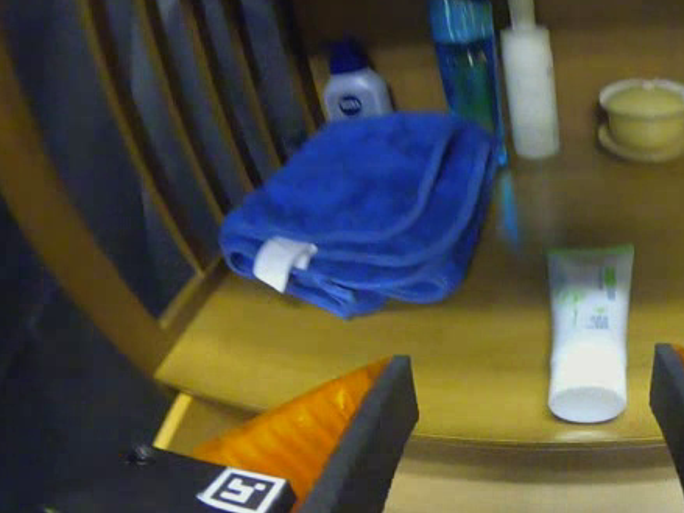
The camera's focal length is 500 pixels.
What distance is the spot at pixel (245,309) from the camera at? In inches, please. Round it. Digits only.
Answer: 16
In this image, which is closer: the spot at pixel (592,398) or the spot at pixel (371,164)?
Answer: spot at pixel (592,398)
Please determine how far apart the spot at pixel (271,457) and the spot at pixel (592,398) are. In inches, please. Round it. Digits only.
Answer: 7
